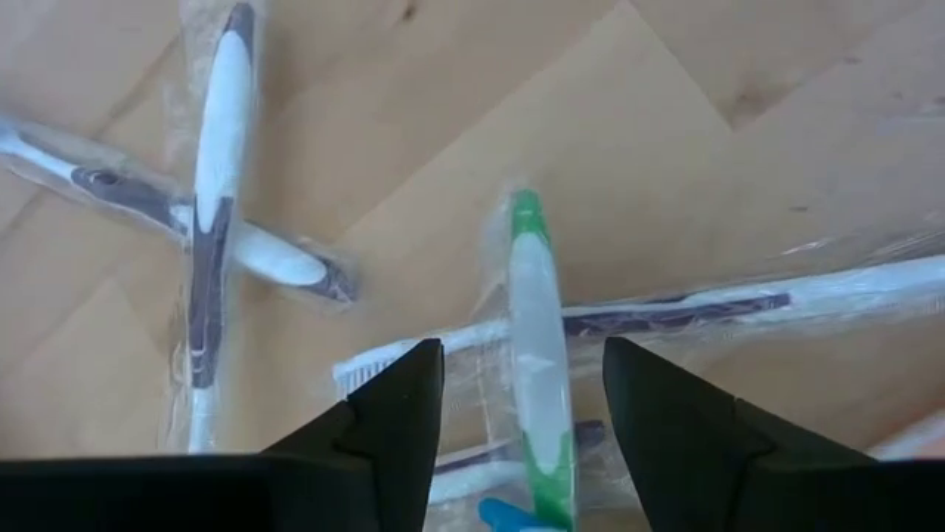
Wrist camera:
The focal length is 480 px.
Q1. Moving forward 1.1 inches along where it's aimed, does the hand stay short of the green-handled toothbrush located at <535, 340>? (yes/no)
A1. no

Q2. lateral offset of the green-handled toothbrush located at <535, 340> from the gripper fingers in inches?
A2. 0.2 inches to the right

